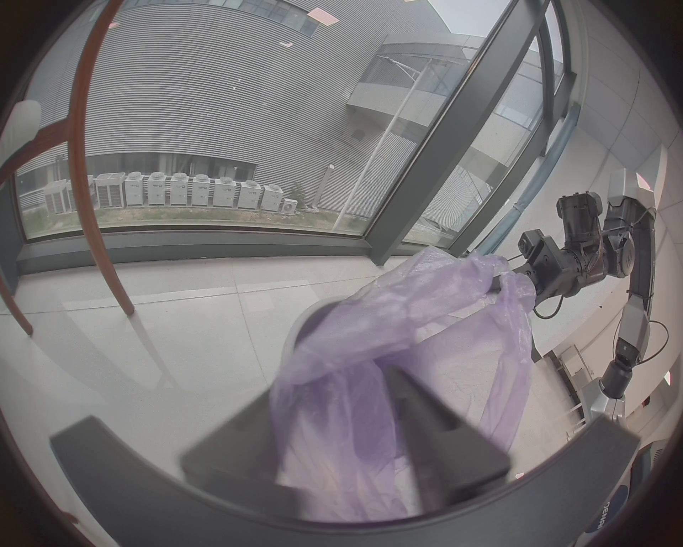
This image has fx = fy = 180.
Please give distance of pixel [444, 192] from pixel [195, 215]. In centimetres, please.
126.7 cm
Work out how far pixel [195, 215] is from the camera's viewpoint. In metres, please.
0.432 m
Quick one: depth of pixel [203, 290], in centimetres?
38.4 cm
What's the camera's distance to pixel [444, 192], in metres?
1.011 m
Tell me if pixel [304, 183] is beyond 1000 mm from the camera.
No
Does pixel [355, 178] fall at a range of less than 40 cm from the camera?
No
